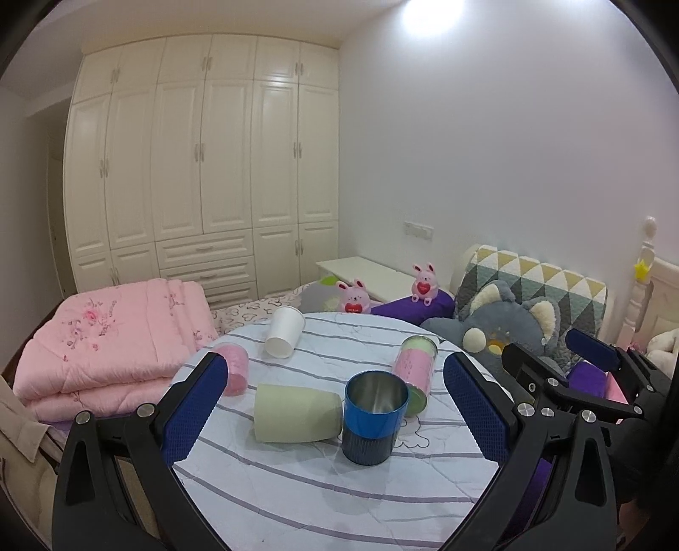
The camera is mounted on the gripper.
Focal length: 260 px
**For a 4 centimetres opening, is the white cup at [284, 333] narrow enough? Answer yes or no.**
No

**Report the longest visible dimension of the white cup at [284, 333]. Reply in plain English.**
I'd put the white cup at [284, 333] at 10.4 centimetres.

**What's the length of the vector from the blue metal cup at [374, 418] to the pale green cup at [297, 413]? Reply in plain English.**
About 9.5 centimetres, straight-line.

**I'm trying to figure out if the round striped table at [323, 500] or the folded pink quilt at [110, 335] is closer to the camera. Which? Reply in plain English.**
The round striped table is nearer the lens.

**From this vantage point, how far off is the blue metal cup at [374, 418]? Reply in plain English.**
The depth is 21.8 centimetres.

